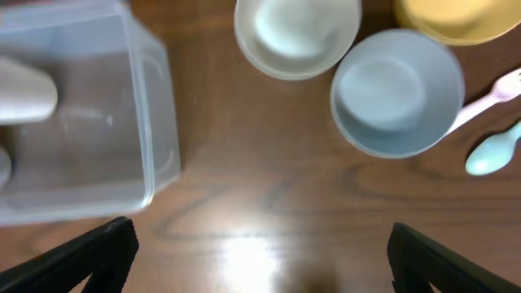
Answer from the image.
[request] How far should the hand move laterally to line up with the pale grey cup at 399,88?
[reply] Right by 0.154 meters
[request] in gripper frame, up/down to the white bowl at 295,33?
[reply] Up by 0.062 meters
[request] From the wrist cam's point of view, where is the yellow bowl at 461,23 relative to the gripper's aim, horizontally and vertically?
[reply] Right by 0.216 meters, up by 0.074 meters
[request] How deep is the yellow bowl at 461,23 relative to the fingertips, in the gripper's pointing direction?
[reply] About 0.238 meters
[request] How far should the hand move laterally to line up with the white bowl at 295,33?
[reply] Right by 0.041 meters
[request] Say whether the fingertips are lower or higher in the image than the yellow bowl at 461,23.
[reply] Lower
